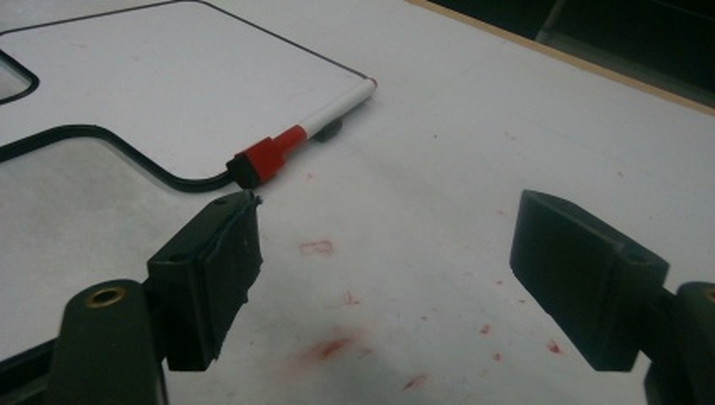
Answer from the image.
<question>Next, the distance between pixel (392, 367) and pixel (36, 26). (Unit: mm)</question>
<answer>~320mm</answer>
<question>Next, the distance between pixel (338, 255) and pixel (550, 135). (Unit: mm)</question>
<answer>~193mm</answer>
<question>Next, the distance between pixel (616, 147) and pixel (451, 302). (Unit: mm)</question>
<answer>~207mm</answer>
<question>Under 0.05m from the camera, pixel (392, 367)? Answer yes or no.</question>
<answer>No.</answer>
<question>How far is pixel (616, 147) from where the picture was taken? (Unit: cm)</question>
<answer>The camera is 26.6cm from pixel (616, 147).</answer>
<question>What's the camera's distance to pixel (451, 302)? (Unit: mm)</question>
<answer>Its depth is about 152mm.</answer>
